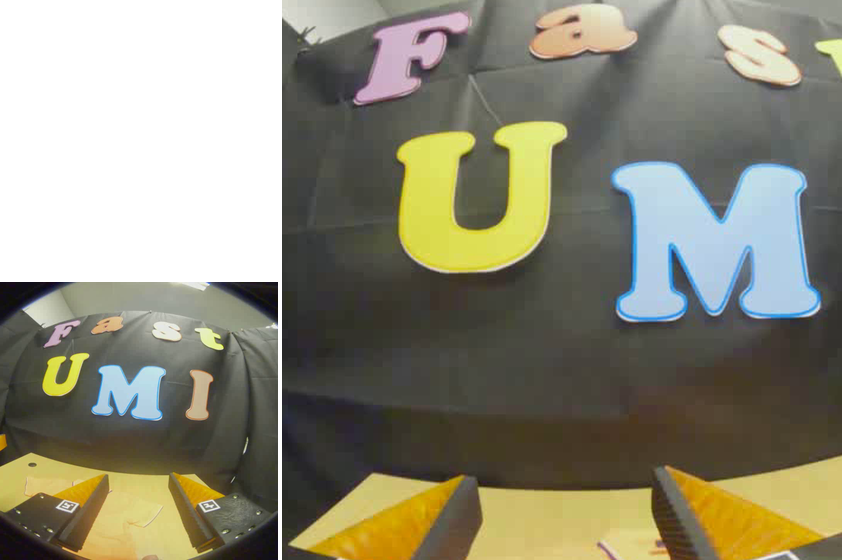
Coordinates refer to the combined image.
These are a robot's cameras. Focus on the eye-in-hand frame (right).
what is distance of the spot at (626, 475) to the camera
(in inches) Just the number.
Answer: 16.8
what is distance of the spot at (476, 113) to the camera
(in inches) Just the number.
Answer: 19.1
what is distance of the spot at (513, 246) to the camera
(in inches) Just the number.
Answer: 18.1
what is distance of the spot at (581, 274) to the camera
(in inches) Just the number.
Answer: 18.2
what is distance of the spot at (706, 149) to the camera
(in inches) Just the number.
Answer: 18.6
